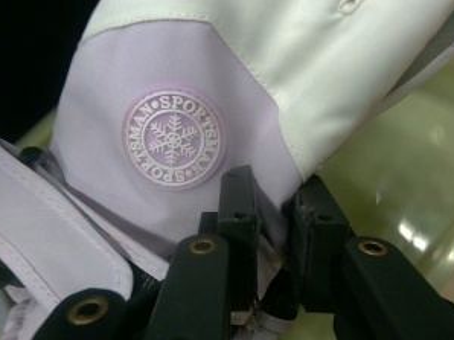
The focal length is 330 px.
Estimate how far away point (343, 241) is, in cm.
7.7
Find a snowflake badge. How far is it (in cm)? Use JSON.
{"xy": [174, 141], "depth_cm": 9.7}
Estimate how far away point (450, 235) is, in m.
0.190
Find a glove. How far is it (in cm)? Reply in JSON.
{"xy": [217, 86], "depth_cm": 9.4}
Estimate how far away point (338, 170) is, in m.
0.229
